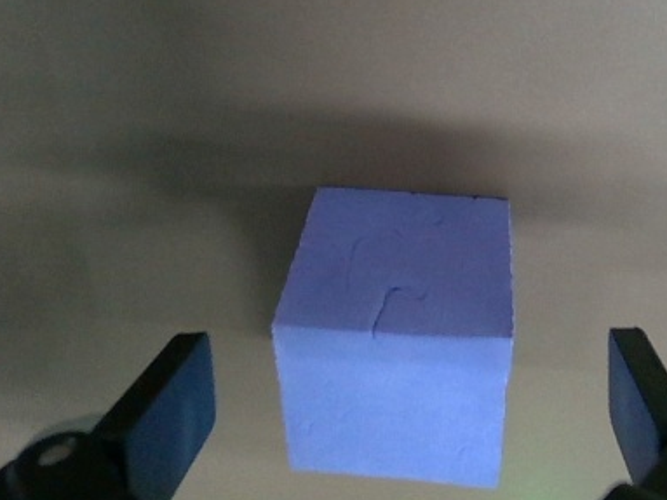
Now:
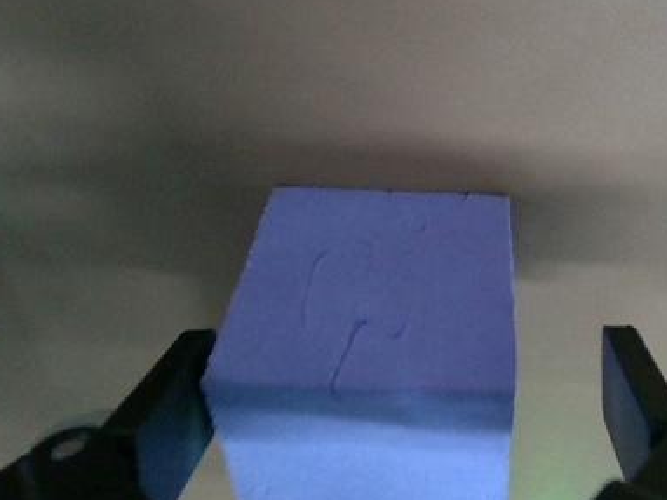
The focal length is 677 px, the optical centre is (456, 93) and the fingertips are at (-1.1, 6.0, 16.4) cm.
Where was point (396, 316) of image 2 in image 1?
[421, 285]
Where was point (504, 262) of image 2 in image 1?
[505, 249]
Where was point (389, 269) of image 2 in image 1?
[413, 244]
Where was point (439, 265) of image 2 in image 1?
[454, 243]
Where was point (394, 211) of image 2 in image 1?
[417, 208]
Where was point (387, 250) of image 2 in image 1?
[412, 237]
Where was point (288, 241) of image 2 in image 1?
[332, 228]
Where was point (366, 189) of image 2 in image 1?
[394, 190]
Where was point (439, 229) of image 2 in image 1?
[454, 223]
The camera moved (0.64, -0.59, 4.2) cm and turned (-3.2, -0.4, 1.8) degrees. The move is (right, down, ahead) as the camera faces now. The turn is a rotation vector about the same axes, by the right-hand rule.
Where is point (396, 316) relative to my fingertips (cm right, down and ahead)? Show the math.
Match in image 1: (421, 285)
Lens distortion: small
With the camera's turn undone = (421, 285) rotated by (3.2, 0.4, -1.8) degrees = (432, 246)
Parallax in y = 246 − 316 = -70 px
Pixels from centre = 246 − 93 = 153 px
Depth = (focal length × move down − pixels from centre × move ahead) ÷ parallax = (677 × (-0.59) − 153 × 4.2) ÷ (-70) = (-399.43 − 642.6) ÷ (-70) = -1042.03 ÷ (-70) = 14.9 cm
Right of the camera = (x − centre x) × depth ÷ focal length = (396 − 456) × 14.9 ÷ 677 = -1.3 cm
Down from the camera = (y − centre y) × depth ÷ focal length = (316 − 93) × 14.9 ÷ 677 = 4.9 cm
From the fingertips = (right, down, depth) − fingertips = (-1.3, 4.9, 14.9) − (-1.1, 6.0, 16.4) = (-0.2, -1.1, -1.5) cm
Between the fingers? maybe
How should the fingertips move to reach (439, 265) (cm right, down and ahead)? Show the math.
Match in image 1: (454, 243)
Lens distortion: small
With the camera's turn undone = (454, 243) rotated by (3.2, 0.4, -1.8) degrees = (463, 204)
Parallax in y = 204 − 265 = -61 px
Pixels from centre = 204 − 93 = 111 px
Depth = (focal length × move down − pixels from centre × move ahead) ÷ parallax = (677 × (-0.59) − 111 × 4.2) ÷ (-61) = (-399.43 − 466.2) ÷ (-61) = -865.63 ÷ (-61) = 14.2 cm
Right of the camera = (x − centre x) × depth ÷ focal length = (439 − 456) × 14.2 ÷ 677 = -0.4 cm
Down from the camera = (y − centre y) × depth ÷ focal length = (265 − 93) × 14.2 ÷ 677 = 3.6 cm
From the fingertips = (right, down, depth) − fingertips = (-0.4, 3.6, 14.2) − (-1.1, 6.0, 16.4) = (0.7, -2.4, -2.2) cm
Between the fingers? no
